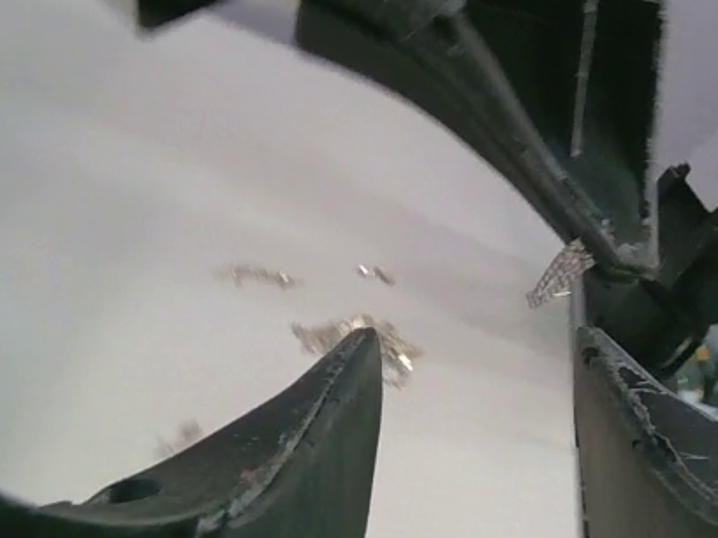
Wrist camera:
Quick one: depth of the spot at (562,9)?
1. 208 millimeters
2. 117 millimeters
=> 1. 208 millimeters
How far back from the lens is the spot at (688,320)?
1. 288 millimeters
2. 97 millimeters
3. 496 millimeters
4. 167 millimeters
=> 3. 496 millimeters
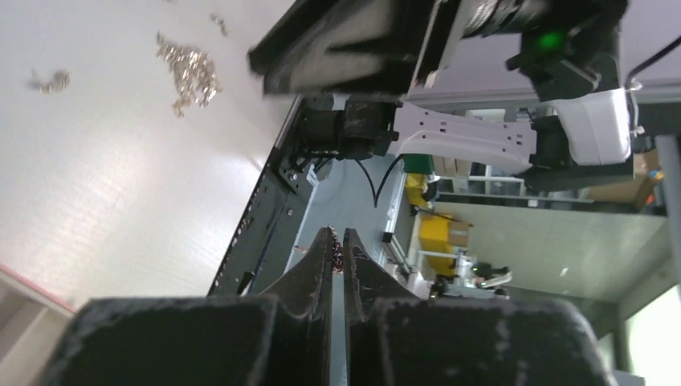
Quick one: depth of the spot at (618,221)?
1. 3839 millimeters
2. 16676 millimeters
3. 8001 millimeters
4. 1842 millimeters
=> 1. 3839 millimeters
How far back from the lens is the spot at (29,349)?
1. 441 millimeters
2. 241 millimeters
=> 2. 241 millimeters
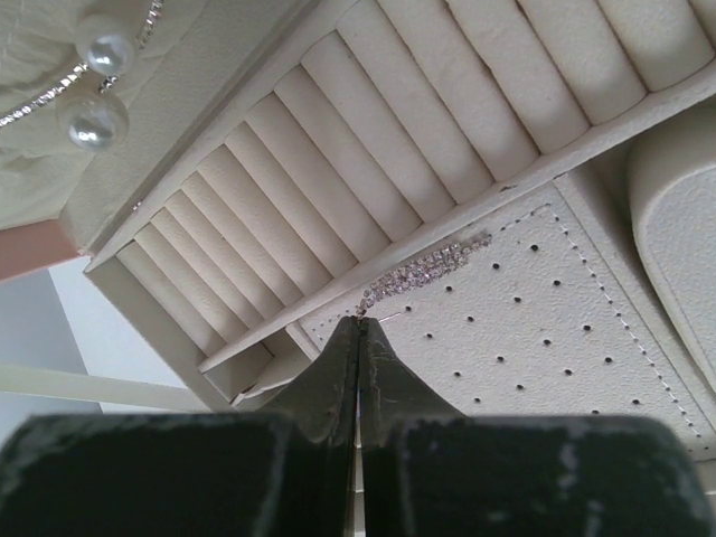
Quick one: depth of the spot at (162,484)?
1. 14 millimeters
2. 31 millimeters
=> 2. 31 millimeters
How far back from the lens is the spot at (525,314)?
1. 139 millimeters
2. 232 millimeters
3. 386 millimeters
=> 1. 139 millimeters
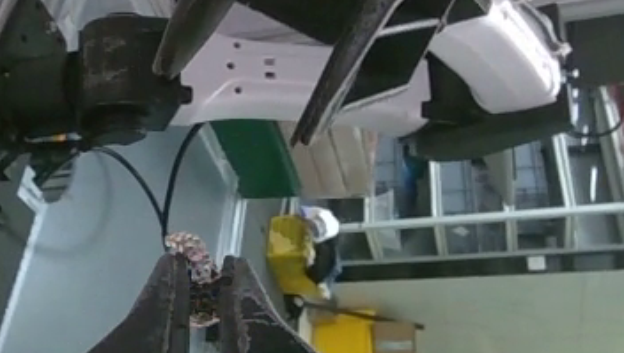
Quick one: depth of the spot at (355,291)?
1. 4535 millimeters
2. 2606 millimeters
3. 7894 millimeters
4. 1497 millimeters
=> 1. 4535 millimeters
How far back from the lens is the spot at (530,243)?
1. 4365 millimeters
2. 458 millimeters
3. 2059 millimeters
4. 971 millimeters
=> 1. 4365 millimeters
